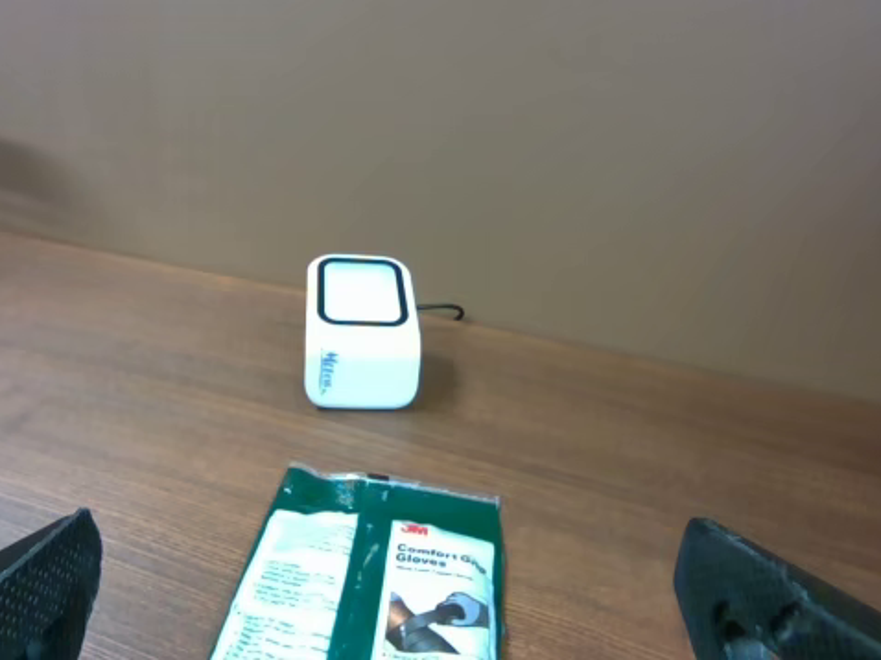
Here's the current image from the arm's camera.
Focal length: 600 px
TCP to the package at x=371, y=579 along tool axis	15.3 cm
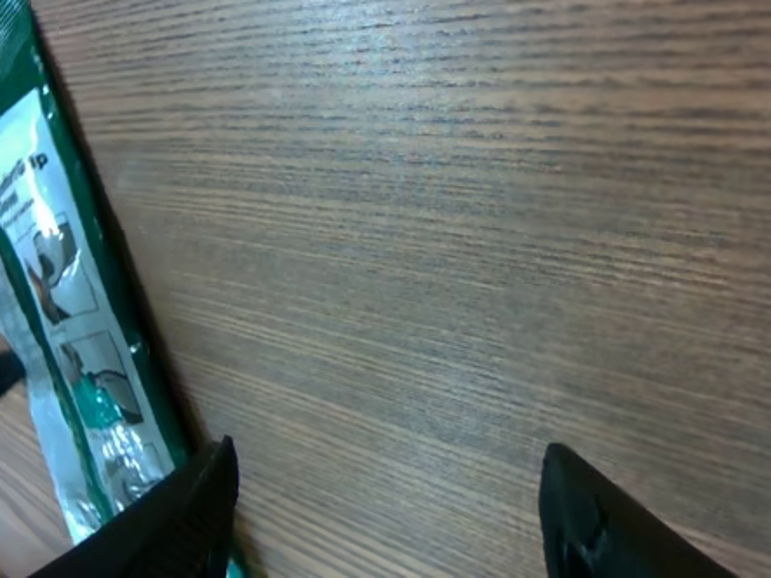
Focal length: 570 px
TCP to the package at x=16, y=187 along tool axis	15.9 cm
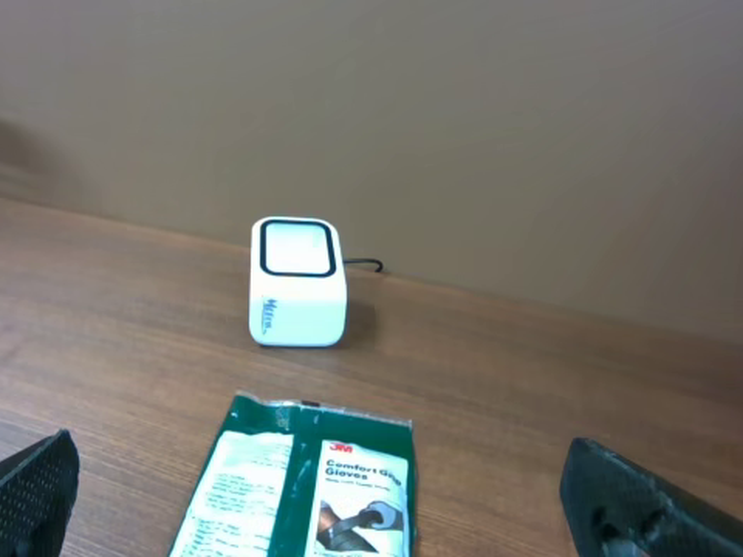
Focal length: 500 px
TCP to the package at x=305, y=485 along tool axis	15.6 cm
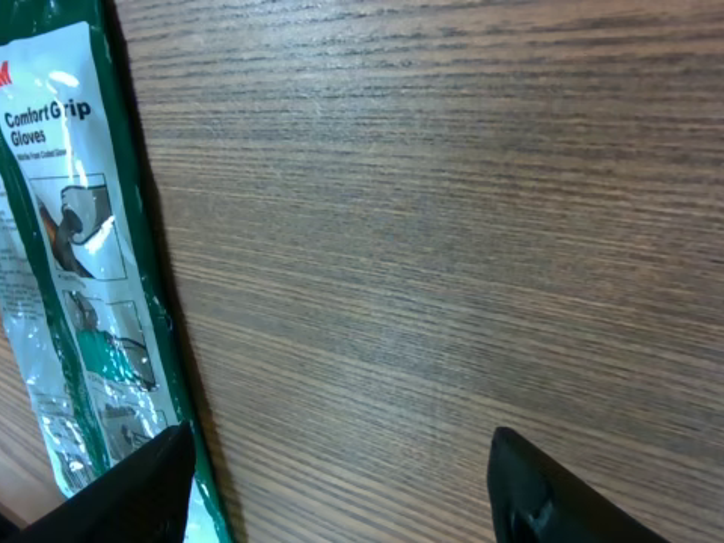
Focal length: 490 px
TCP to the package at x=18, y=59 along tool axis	12.4 cm
